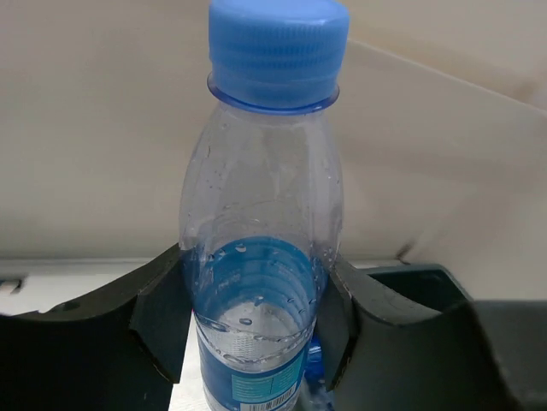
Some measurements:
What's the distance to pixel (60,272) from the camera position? about 67.2 cm
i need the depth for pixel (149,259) about 76.9 cm
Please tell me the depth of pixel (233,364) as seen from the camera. about 12.3 cm
